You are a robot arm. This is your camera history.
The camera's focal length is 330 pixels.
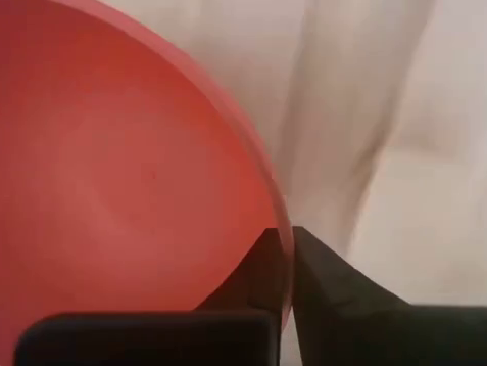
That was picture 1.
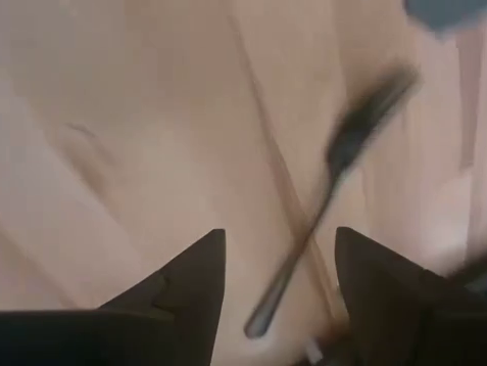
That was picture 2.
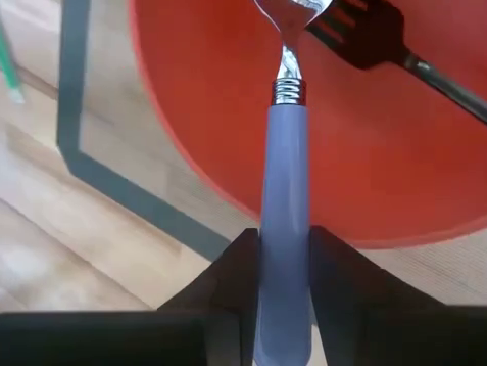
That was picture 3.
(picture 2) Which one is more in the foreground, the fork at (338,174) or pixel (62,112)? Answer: pixel (62,112)
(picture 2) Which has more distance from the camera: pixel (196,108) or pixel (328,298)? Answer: pixel (328,298)
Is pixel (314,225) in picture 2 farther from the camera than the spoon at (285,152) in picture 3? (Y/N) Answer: Y
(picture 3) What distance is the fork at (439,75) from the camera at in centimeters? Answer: 10.0
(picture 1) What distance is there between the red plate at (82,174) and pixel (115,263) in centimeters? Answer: 4.1
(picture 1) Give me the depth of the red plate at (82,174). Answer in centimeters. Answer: 13.7
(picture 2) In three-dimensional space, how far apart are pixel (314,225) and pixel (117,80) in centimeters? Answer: 14.4
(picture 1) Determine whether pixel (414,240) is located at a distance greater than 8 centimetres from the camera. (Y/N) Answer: Y
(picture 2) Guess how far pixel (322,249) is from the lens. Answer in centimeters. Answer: 23.0
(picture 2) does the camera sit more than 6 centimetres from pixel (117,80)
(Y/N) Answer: Y
